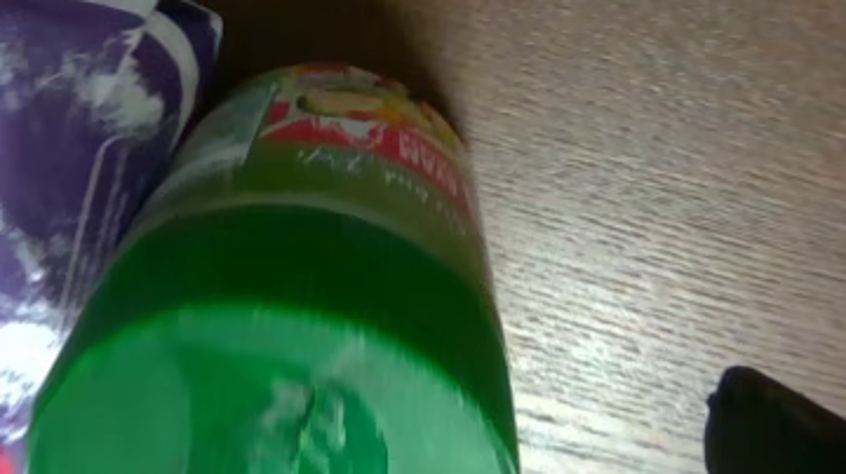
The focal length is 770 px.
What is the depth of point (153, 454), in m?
0.097
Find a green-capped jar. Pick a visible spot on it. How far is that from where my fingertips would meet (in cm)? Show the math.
Where the fingertips would meet: pixel (320, 408), depth ≈ 9.5 cm
Green-capped jar: pixel (273, 416), depth ≈ 9.2 cm
Ahead = object depth - fingertip depth = 9.2 - 9.5 = -0.3 cm
Right of the fingertips ≈ -0.6 cm
Down from the fingertips ≈ 0.0 cm
Distance = √(ahead² + right² + down²) = √((-0.3)² + (-0.6)² + 0.0²) = 0.7 cm
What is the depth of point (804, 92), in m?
0.155
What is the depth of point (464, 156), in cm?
15.5
